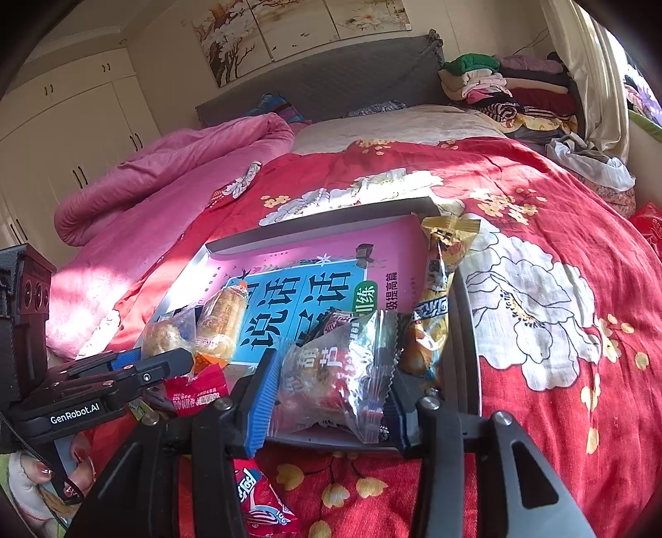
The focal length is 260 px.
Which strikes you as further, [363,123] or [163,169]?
[363,123]

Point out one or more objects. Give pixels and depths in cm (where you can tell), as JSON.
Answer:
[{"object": "pink duvet", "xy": [166, 199], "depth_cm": 52.9}, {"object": "red candy packet", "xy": [261, 505]}]

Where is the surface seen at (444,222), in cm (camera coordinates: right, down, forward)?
(7.1, -4.1, 14.1)

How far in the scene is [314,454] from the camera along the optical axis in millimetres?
132

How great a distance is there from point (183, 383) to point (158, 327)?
3.86 inches

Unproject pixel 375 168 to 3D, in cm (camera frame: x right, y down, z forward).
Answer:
(9.0, -23.2, 44.4)

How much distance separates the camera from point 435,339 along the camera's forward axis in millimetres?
130

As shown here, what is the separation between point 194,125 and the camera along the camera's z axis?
1939mm

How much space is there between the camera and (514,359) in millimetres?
127

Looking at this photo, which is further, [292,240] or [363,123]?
[363,123]

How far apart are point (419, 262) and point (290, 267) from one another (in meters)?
0.132

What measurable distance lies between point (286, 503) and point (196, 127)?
289.7cm

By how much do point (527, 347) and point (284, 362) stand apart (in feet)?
0.509

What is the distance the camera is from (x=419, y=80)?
4.222 ft

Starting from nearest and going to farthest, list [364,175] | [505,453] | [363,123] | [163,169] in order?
[505,453] < [364,175] < [163,169] < [363,123]

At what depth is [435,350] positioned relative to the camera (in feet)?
0.419

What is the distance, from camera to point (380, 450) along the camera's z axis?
96 millimetres

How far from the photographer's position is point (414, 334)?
13.0cm
